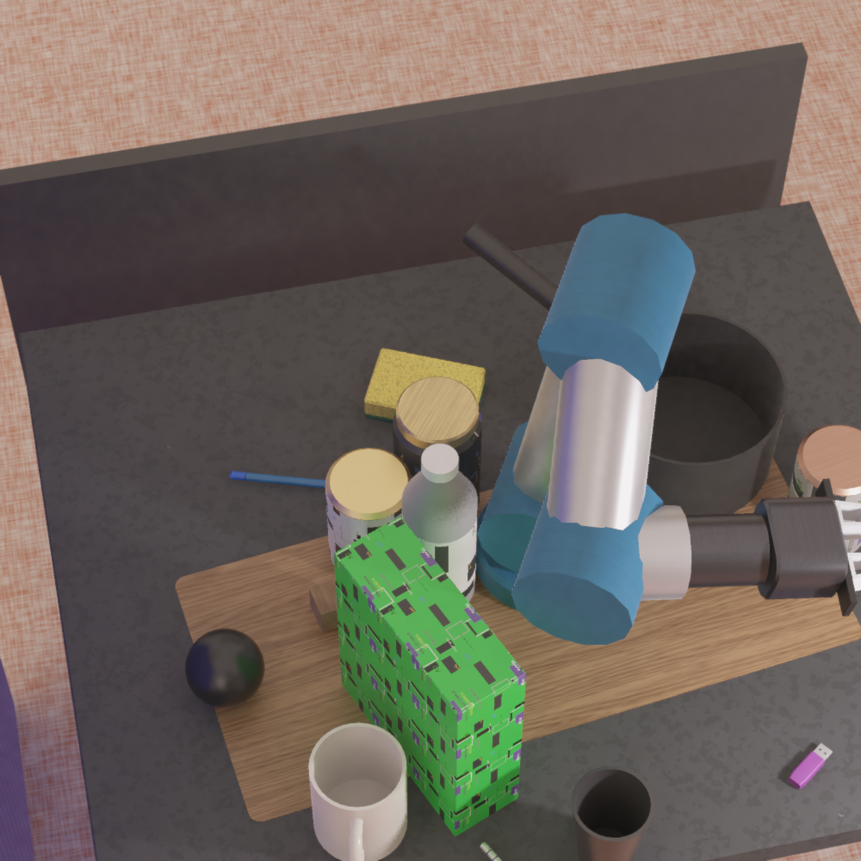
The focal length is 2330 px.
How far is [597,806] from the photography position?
6.143ft

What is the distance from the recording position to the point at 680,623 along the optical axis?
6.609 feet

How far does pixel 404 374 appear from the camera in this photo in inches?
84.21

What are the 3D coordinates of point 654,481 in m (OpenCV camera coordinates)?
(0.196, 0.045, 2.030)

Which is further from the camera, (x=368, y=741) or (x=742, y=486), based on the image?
(x=742, y=486)

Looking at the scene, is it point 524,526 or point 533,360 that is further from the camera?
point 533,360

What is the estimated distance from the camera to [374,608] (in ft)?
5.856

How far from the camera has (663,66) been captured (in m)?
2.250

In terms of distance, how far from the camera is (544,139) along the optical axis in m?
2.272

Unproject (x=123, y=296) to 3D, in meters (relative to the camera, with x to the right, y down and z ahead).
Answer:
(-0.307, -0.134, 2.326)

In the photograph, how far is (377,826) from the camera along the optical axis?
1.836 meters

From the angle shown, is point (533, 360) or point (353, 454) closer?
point (353, 454)

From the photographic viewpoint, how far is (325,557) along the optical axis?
2054mm

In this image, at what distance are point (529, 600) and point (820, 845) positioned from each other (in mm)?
360

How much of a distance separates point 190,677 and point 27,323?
544mm

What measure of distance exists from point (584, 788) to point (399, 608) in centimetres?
21.4

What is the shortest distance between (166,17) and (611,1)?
25.97 inches
